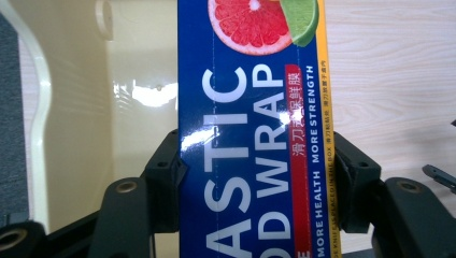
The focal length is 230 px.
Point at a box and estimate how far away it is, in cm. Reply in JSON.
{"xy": [258, 201], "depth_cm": 7.9}
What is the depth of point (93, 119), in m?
0.277
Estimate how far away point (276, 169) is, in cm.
8.0
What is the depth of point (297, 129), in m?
0.082
